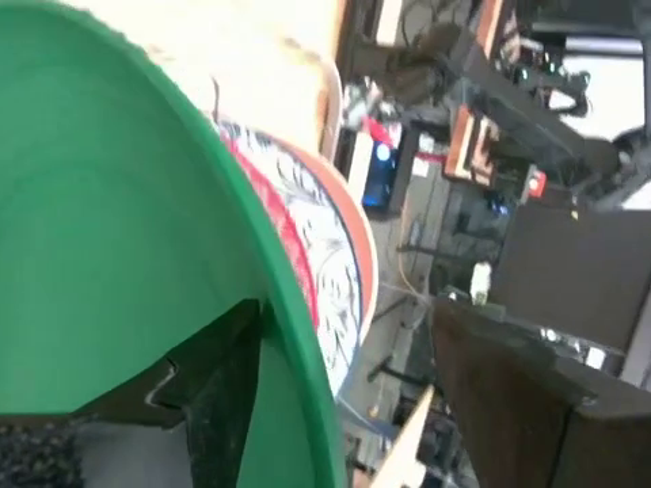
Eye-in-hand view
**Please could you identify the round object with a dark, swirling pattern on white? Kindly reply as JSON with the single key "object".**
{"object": "patterned plate"}

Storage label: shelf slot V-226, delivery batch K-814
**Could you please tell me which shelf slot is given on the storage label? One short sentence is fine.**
The shelf slot is V-226.

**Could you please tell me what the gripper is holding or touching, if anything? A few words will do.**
The rim of a green plate

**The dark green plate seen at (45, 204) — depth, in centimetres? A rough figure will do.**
Approx. 16 cm.

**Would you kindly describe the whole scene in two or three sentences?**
A dark gripper is at a large, round green piece of tableware, with several more pieces in other colours and patterns stacked or layered behind it on a pale surface. Beyond them is a cluttered workspace with a grey floor, cables and dark equipment. The view is tilted, and parts of it are blurry.

